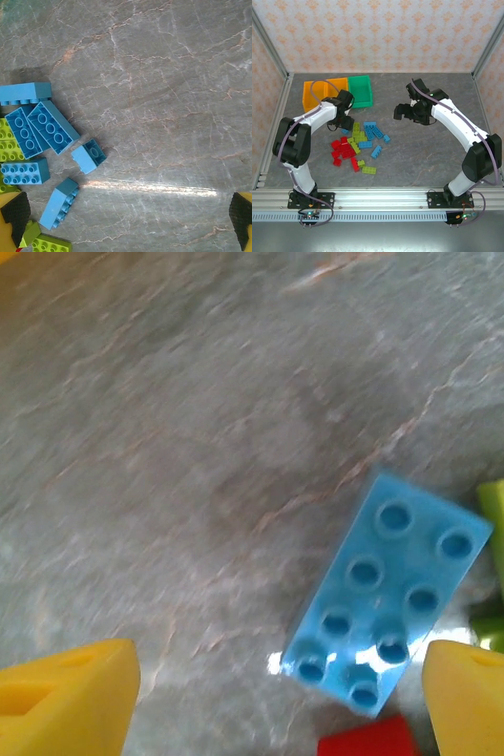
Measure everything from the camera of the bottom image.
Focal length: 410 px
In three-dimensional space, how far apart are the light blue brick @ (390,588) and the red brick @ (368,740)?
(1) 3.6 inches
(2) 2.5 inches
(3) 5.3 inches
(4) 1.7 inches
(2)

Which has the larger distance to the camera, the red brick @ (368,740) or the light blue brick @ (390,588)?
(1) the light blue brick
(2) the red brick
(2)

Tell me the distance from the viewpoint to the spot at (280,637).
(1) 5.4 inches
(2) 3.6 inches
(1)

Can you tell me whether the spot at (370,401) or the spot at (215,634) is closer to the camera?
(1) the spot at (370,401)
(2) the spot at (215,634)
(1)

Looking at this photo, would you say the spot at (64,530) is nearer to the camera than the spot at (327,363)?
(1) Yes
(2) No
(2)

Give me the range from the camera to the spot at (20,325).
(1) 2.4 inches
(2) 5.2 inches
(2)

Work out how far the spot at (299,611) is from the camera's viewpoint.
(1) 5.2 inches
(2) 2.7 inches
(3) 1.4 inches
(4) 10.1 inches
(1)

